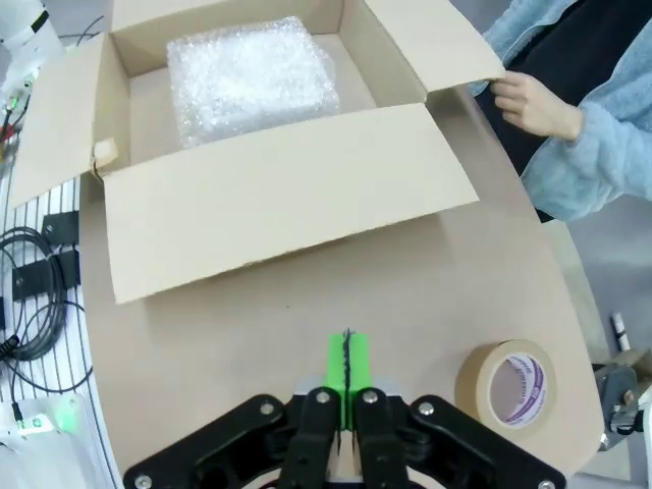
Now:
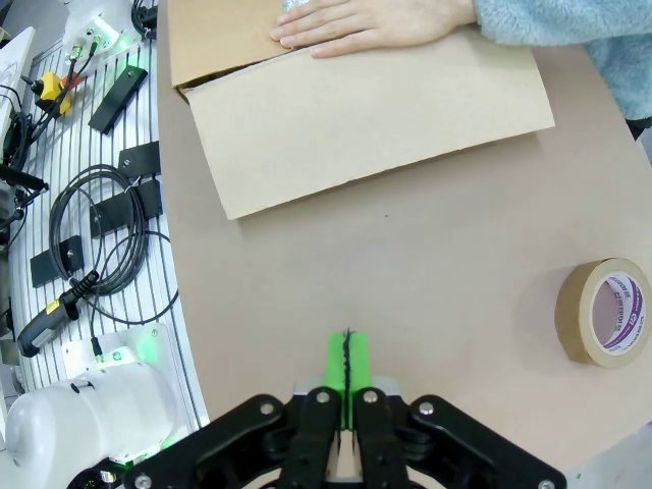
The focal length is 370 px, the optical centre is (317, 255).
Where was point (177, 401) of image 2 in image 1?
[96, 470]
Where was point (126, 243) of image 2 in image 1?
[46, 311]
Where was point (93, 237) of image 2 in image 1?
[14, 301]
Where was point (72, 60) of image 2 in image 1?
[8, 111]
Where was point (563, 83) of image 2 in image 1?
[471, 170]
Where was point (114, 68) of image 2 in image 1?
hidden
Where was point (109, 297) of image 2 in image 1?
[29, 363]
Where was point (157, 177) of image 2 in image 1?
[76, 248]
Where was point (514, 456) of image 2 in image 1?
on the gripper
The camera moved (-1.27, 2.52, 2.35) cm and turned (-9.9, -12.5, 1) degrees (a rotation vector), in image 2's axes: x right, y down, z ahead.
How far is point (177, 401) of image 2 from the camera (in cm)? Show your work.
Match in image 1: (96, 470)
Lens distortion: too large to triangulate
Depth ≈ 51.0 cm
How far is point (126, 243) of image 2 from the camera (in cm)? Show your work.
Match in image 1: (46, 311)
Lens distortion: too large to triangulate
Depth ≈ 55.7 cm
